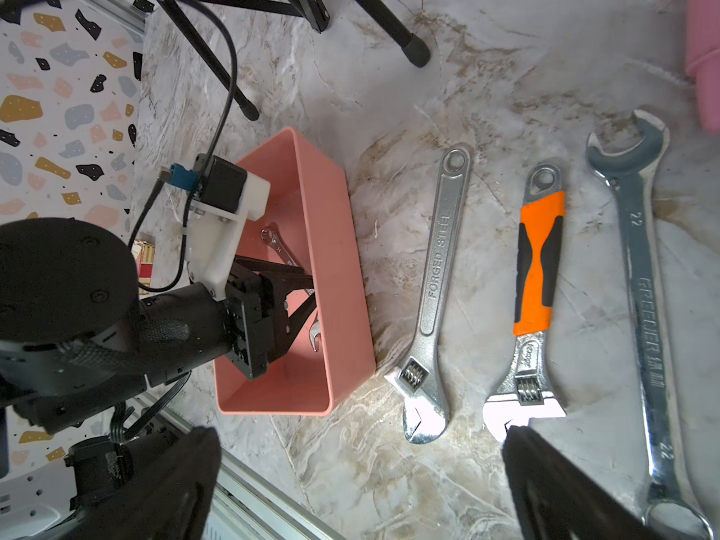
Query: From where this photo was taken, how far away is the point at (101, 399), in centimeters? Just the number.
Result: 17.7
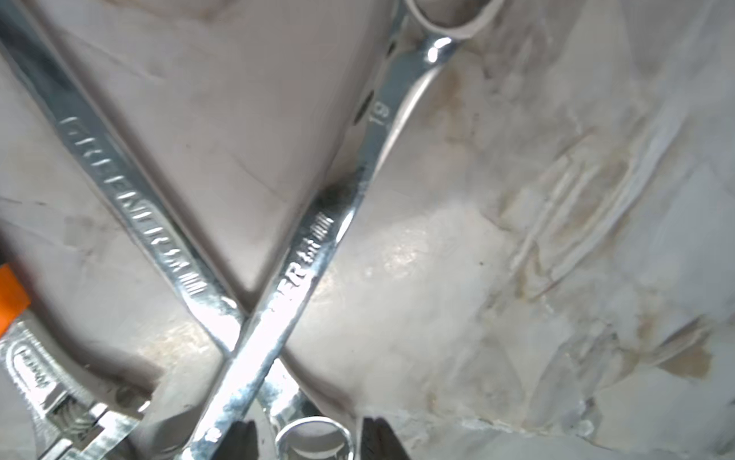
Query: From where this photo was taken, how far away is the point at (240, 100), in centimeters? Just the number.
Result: 11.2
